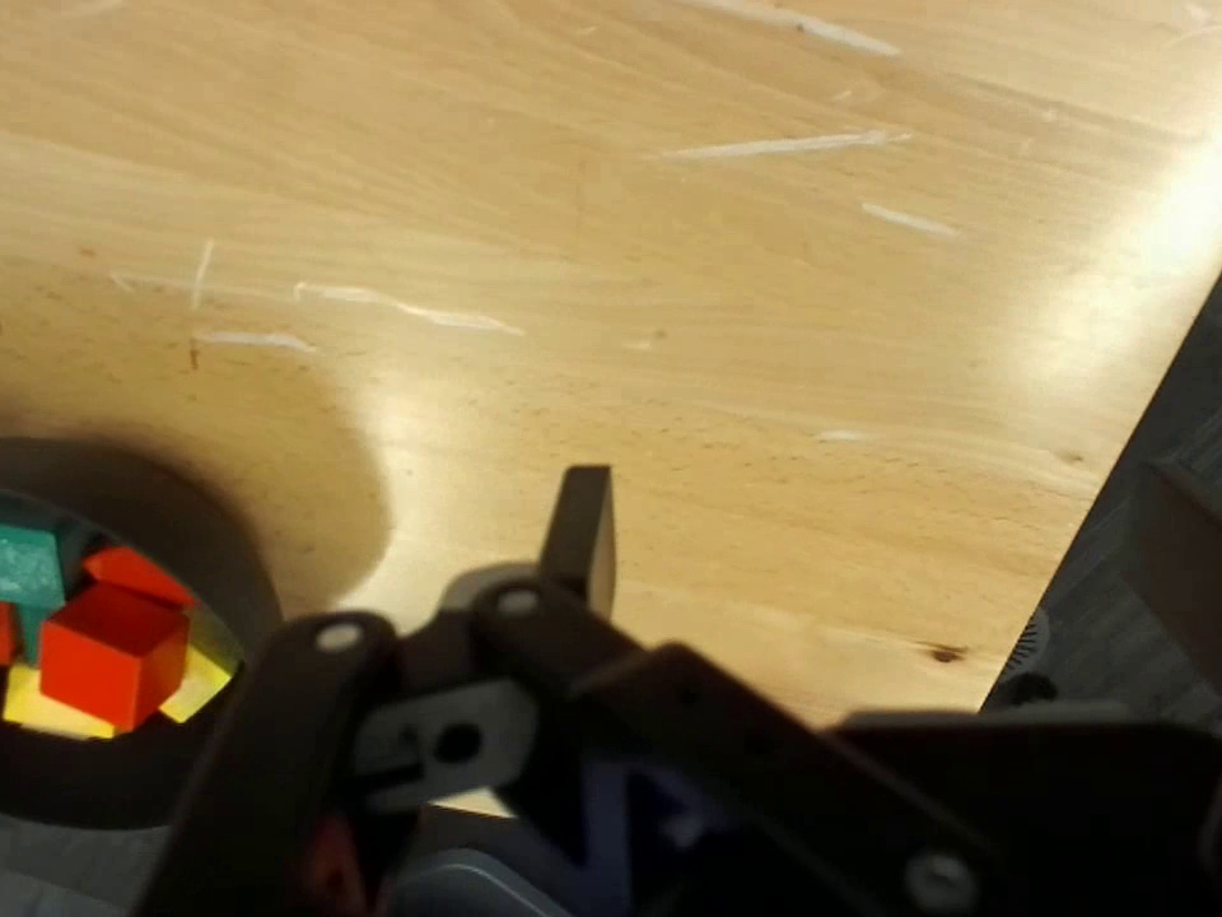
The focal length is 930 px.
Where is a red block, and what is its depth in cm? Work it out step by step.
Position in the image: (115, 638)
Endpoints: (85, 710), (139, 595)
Size in the image = sqrt((139 - 85)^2 + (710 - 595)^2) = 127 px
Physical size: about 4.5 cm
Depth = focal length * physical size / size in the image = 930 * 4.5 / 127 = 33.0 cm
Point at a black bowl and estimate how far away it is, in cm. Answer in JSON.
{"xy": [64, 781], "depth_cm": 36.3}
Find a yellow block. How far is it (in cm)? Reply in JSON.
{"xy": [205, 679], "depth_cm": 37.3}
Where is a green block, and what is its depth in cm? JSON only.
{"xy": [29, 543], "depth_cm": 32.7}
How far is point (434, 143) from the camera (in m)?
0.303
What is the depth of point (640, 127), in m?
0.297
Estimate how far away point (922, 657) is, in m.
0.404
